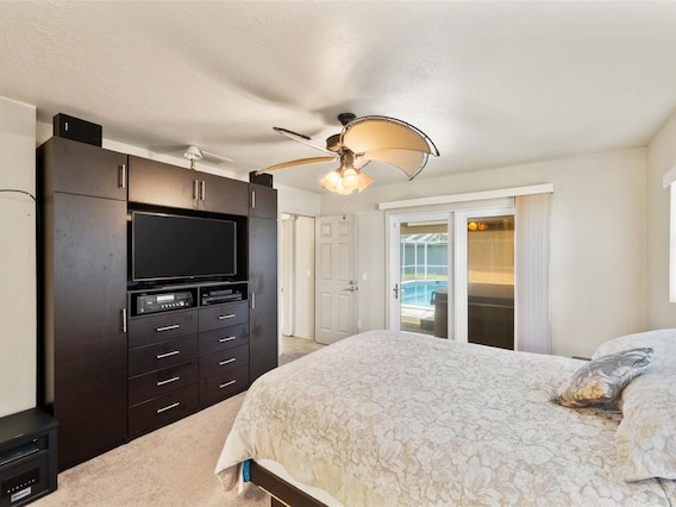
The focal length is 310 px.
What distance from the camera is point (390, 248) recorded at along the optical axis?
4.68m

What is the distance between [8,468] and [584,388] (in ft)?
10.3

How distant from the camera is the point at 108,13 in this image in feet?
4.57

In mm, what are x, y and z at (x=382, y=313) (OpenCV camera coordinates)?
(686, 917, 4777)

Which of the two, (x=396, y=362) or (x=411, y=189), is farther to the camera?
(x=411, y=189)

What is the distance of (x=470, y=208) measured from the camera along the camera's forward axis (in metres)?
4.02

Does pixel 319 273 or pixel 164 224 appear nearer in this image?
pixel 164 224

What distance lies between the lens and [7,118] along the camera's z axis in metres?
2.15

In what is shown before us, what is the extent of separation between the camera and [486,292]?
13.2 feet

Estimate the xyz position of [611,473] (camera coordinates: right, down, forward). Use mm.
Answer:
(897, 721, 1018)

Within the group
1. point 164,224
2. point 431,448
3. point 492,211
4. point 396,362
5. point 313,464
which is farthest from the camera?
point 492,211

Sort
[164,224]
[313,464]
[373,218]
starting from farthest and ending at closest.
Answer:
[373,218] > [164,224] > [313,464]

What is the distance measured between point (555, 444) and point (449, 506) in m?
0.47

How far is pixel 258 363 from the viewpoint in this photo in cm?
363

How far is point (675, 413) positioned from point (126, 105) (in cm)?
328

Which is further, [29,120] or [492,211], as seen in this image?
[492,211]

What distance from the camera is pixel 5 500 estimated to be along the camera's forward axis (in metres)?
1.84

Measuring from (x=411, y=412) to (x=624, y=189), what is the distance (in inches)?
131

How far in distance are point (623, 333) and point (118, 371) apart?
15.3 ft

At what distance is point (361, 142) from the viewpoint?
2010 millimetres

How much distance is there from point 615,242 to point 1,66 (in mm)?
5025

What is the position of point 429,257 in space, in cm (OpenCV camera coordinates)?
(131, 6, 447)

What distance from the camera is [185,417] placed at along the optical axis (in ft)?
9.44
